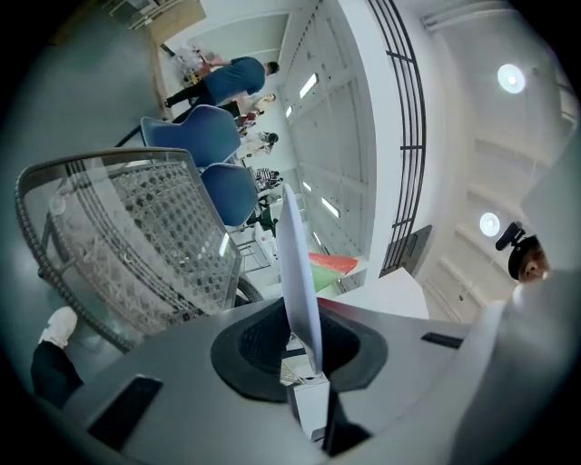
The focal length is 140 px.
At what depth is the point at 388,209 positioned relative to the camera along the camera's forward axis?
77.45 inches

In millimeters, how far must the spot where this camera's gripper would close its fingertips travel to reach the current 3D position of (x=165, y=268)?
372

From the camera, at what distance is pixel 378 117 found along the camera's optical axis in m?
1.240

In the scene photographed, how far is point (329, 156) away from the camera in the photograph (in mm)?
3289

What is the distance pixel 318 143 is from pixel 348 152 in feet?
4.826

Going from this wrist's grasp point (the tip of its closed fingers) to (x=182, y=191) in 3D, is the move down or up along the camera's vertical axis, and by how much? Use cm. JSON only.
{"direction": "up", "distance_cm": 20.0}

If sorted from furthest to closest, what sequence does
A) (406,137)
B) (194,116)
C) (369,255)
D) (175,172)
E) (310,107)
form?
1. (310,107)
2. (369,255)
3. (406,137)
4. (194,116)
5. (175,172)

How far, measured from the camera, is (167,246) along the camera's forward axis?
0.301m

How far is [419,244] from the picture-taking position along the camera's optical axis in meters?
4.063

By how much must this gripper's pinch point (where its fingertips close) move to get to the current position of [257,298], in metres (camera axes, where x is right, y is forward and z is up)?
(-0.232, 0.716, -0.390)

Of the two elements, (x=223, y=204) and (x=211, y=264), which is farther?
(x=223, y=204)

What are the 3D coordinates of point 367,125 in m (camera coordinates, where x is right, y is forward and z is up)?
(0.997, 1.424, 1.388)

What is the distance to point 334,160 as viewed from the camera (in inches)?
122.44

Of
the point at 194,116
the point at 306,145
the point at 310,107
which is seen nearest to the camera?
the point at 194,116

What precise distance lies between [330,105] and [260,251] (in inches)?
128.28

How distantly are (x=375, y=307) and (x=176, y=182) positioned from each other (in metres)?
3.724

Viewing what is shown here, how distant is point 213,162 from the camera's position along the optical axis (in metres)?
0.826

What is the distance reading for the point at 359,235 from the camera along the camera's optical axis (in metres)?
3.220

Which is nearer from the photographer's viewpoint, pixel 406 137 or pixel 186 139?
pixel 186 139

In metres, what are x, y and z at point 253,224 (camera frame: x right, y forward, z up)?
(-0.625, 2.201, 0.092)

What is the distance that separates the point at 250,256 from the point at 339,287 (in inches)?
152.25

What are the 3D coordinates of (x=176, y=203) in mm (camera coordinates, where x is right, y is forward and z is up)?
(-388, 378, 89)

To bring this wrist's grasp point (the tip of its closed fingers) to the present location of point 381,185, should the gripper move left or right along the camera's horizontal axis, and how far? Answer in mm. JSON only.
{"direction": "right", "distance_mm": 1299}

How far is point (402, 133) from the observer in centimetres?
151.2

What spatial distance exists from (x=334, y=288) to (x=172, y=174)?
5.606 meters

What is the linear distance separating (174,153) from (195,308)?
55.5 cm

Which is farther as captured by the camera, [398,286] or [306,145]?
[306,145]
